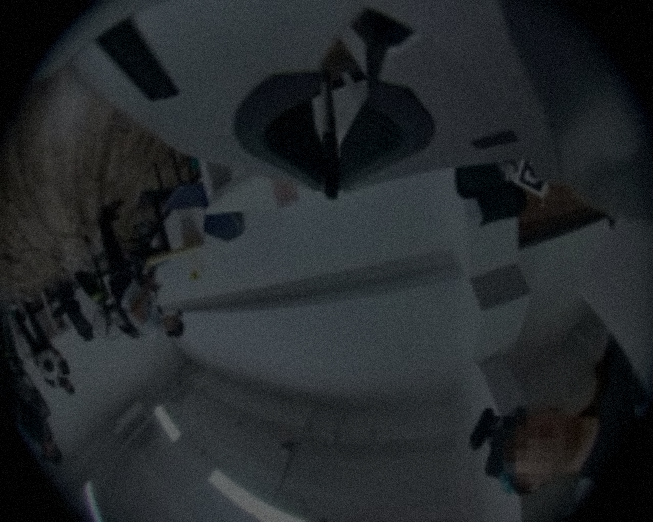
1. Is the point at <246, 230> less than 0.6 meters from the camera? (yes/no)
No.
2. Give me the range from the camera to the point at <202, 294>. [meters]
1.84 meters.
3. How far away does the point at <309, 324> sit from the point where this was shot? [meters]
1.21 meters.
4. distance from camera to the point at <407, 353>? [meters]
1.09 meters.
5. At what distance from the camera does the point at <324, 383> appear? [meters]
1.53 meters.
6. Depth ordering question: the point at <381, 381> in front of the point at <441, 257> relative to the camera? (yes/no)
No.
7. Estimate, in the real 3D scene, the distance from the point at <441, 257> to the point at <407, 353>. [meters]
0.81 meters.
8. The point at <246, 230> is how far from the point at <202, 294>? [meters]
1.42 meters.
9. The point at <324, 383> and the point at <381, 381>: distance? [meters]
0.65 meters.
